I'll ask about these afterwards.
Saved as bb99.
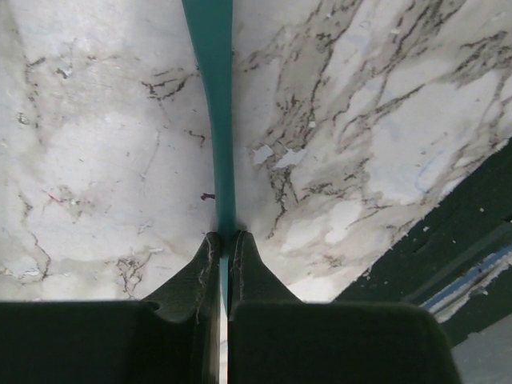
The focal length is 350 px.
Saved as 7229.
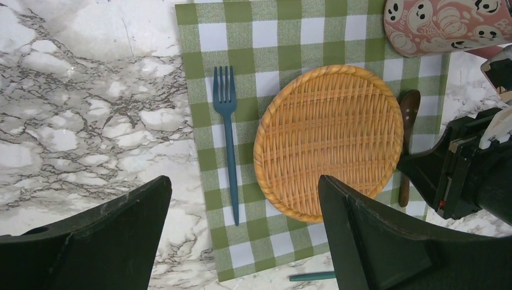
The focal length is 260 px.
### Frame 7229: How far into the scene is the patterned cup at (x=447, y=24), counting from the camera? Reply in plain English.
The patterned cup at (x=447, y=24) has a depth from the camera of 0.212 m.

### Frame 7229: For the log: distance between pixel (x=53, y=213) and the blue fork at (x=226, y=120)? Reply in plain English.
The actual distance between pixel (x=53, y=213) and the blue fork at (x=226, y=120) is close to 0.196 m.

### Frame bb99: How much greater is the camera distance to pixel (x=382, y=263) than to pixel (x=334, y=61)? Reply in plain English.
The difference in camera distance, pixel (x=382, y=263) minus pixel (x=334, y=61), is 0.074 m.

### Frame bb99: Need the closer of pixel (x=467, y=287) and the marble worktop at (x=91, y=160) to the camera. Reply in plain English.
Comparing how far pixel (x=467, y=287) and the marble worktop at (x=91, y=160) are from the camera, the nearer is the marble worktop at (x=91, y=160).

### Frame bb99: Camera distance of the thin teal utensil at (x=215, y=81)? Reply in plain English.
The thin teal utensil at (x=215, y=81) lies at roughly 0.102 m from the camera.

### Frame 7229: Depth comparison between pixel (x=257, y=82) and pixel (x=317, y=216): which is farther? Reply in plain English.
Depth comparison of pixel (x=257, y=82) and pixel (x=317, y=216): the farther is pixel (x=317, y=216).

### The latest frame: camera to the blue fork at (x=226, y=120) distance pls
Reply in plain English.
The blue fork at (x=226, y=120) has a depth from the camera of 0.266 m.

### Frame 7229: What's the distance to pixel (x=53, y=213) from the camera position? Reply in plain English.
In camera coordinates, pixel (x=53, y=213) has a depth of 0.258 m.

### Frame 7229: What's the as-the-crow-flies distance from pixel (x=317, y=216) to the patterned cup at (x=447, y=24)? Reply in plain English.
Taking depth into account, pixel (x=317, y=216) and the patterned cup at (x=447, y=24) are 0.222 m apart.

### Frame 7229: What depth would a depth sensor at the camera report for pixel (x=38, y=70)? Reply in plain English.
The distance from the camera to pixel (x=38, y=70) comes out to 0.222 m.

